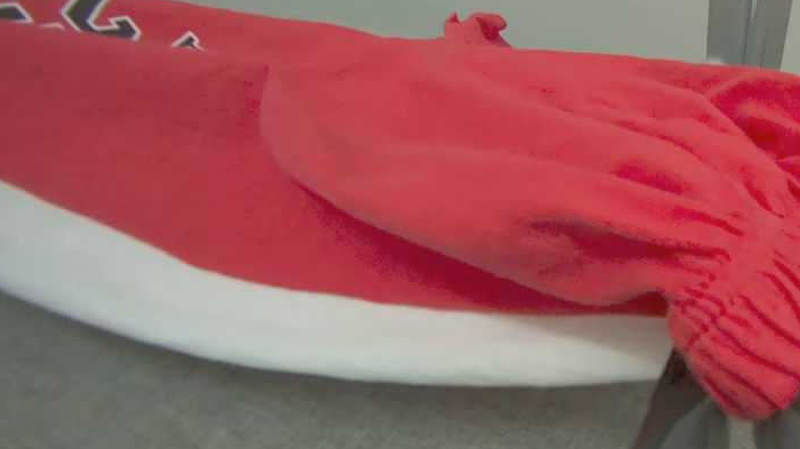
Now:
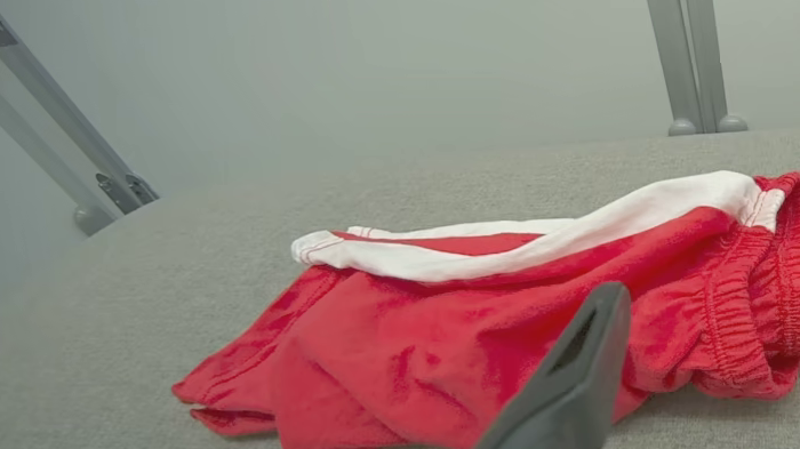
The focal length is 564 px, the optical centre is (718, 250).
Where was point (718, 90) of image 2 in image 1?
[777, 30]
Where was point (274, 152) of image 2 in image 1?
out of view
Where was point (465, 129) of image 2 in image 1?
out of view
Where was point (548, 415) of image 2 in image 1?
on the gripper
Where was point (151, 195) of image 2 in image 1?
out of view
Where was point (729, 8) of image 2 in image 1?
out of view
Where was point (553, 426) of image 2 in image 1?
on the gripper
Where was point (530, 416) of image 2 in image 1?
on the gripper
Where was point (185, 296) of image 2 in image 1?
out of view
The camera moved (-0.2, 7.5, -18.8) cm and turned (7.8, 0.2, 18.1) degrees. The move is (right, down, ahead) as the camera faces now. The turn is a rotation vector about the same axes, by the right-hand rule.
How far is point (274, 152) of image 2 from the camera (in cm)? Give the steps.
Match in image 1: out of view, so can't triangulate
Estimated depth ≈ 86.6 cm
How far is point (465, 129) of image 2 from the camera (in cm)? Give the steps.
Match in image 1: out of view, so can't triangulate
Estimated depth ≈ 79.8 cm
